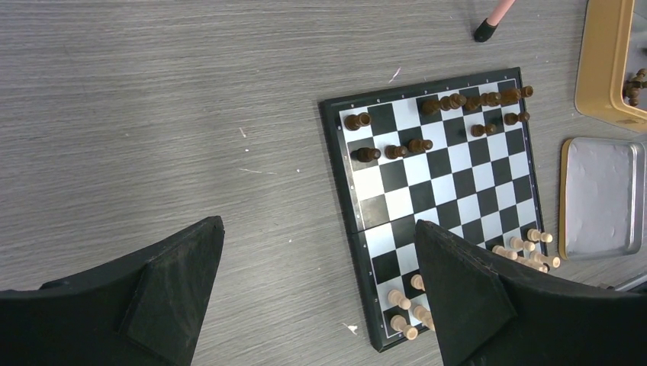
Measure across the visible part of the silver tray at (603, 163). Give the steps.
Real size ≈ 18.8 cm
Edge pixels: (601, 139), (601, 257)
Apparent size = 257 - 139 = 118 px
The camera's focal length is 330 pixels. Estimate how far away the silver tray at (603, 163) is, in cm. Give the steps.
Distance = focal length * real size / apparent size = 330 * 18.8 / 118 = 52.6 cm
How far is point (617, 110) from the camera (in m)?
0.46
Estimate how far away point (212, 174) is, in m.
0.32
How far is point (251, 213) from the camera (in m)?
0.33
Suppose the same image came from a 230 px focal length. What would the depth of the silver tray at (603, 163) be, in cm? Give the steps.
Distance = focal length * real size / apparent size = 230 * 18.8 / 118 = 36.6 cm
